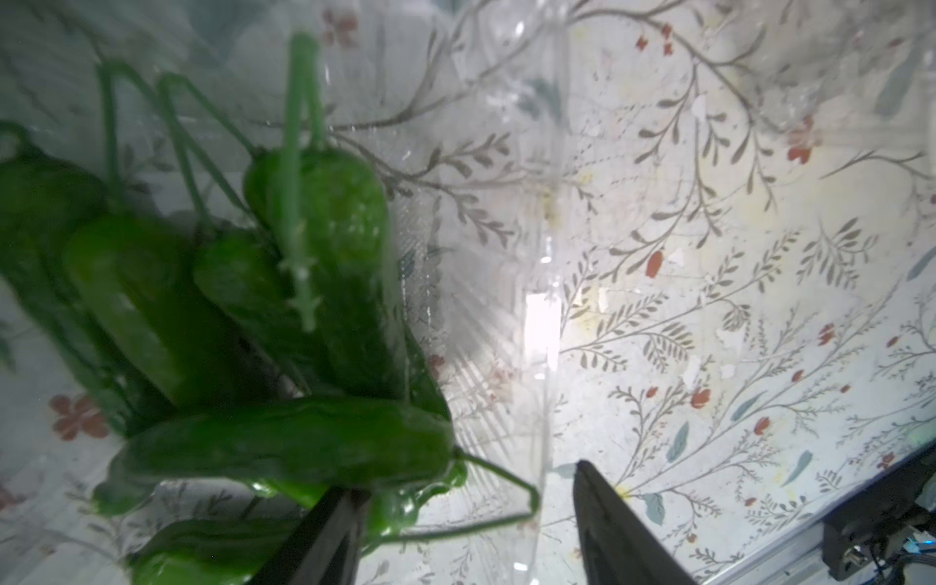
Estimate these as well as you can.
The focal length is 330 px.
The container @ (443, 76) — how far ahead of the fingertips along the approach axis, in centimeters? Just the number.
5.2
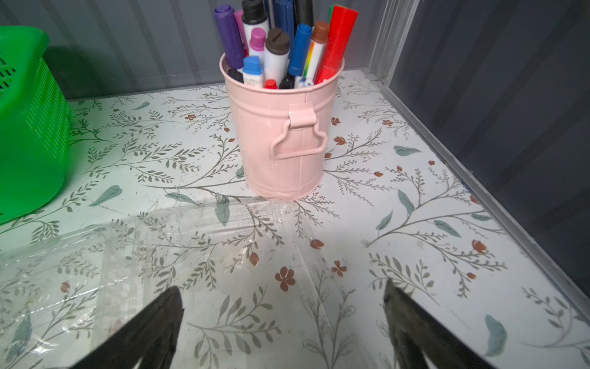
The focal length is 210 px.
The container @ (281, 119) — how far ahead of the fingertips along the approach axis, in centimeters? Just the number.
9.7
